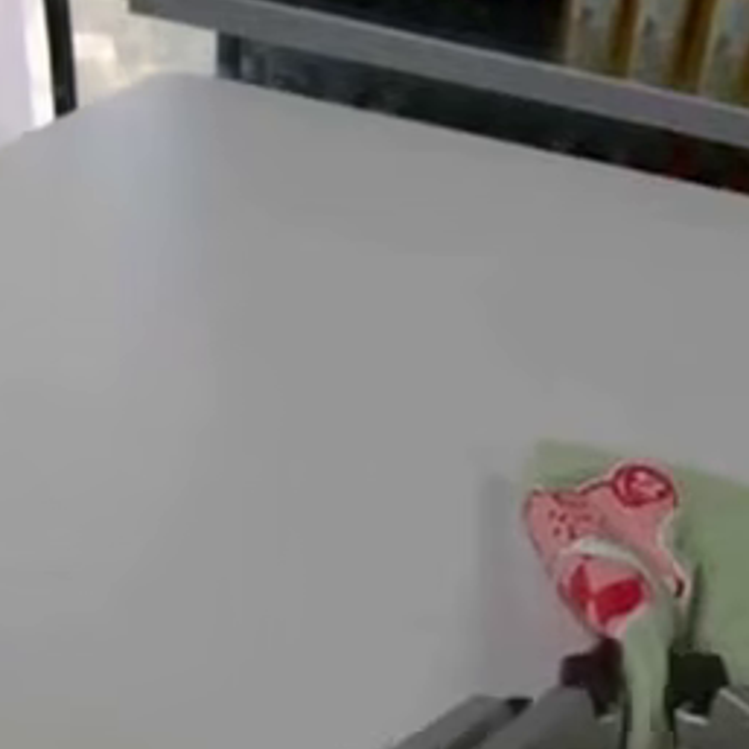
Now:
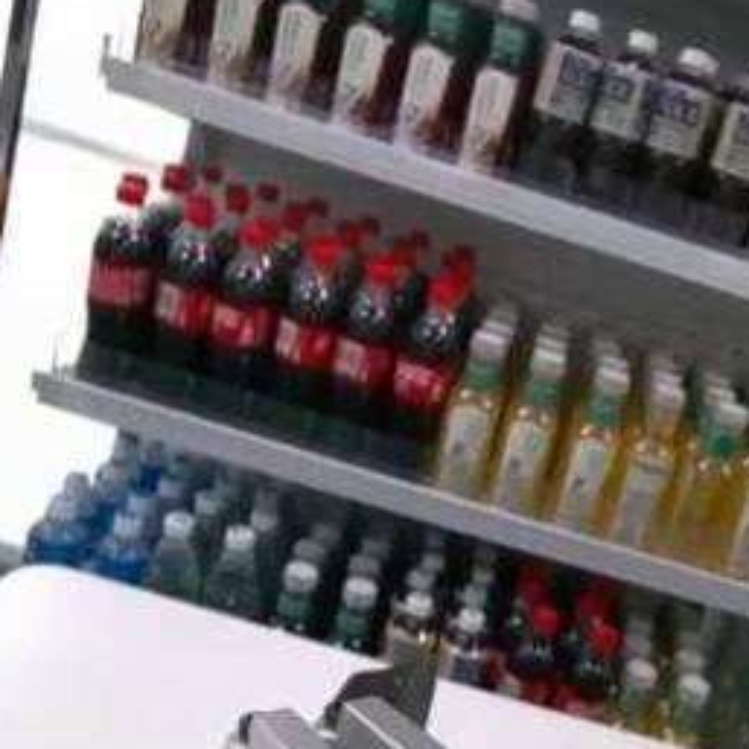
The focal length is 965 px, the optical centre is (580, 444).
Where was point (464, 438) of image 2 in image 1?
[592, 1]
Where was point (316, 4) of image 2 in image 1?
out of view
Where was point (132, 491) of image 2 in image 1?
hidden
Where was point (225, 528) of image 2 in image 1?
hidden
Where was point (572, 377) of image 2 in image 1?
out of view
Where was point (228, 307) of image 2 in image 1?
out of view
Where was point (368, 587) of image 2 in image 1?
hidden
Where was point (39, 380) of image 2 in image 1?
out of view
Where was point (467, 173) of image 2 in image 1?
out of view
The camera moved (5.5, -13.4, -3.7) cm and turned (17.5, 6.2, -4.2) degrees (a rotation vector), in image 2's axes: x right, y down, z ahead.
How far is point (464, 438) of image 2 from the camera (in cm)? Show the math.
Same point in image 1: (592, 1)
Lens distortion: small
Without the rotation = (592, 1) rotated by (-17.5, -6.2, 4.2) degrees = (510, 320)
Parallax in y = 320 - 438 = -118 px
Pixels from centre = 320 - 444 = -124 px
Depth = (focal length × move down - pixels from centre × move ahead) / parallax = (965 × (-13.4) - (-124) × (-3.7)) / (-118) = (-12931 - 458.8) / (-118) = -13389.8 / (-118) = 113.5 cm
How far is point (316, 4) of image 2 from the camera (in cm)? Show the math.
Same point in image 1: out of view, so can't triangulate
Estimated depth ≈ 105.4 cm
